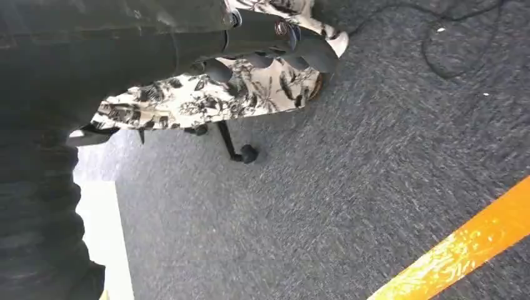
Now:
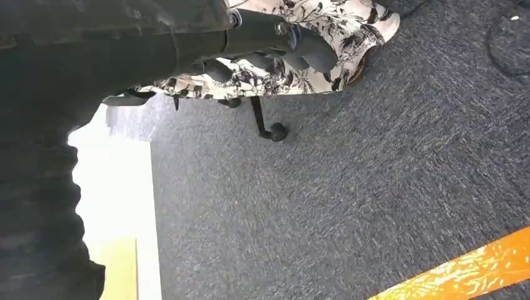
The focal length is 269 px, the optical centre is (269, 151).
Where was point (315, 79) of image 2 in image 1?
[278, 98]
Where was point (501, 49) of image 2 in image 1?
[435, 56]
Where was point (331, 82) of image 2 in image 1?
[293, 99]
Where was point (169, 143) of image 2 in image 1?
[136, 180]
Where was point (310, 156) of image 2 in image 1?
[283, 173]
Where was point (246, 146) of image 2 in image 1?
[218, 172]
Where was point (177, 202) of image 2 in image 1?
[150, 241]
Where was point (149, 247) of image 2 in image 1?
[124, 295]
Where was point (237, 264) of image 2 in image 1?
[222, 296]
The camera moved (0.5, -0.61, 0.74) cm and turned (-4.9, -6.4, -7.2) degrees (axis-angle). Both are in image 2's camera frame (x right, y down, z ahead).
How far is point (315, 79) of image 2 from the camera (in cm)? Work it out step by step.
Match in image 1: (278, 98)
Lens distortion: small
Without the rotation = (278, 98) rotated by (4.9, 6.4, 7.2) degrees = (317, 76)
Parallax in y = 76 - 79 = -3 px, too small to triangulate
Depth by eye ~ 50.8 cm
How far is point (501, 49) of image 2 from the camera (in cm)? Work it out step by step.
Match in image 1: (435, 56)
Lens distortion: small
Without the rotation = (435, 56) rotated by (4.9, 6.4, 7.2) degrees = (500, 46)
Parallax in y = 46 - 49 = -3 px, too small to triangulate
Depth by eye ~ 37.8 cm
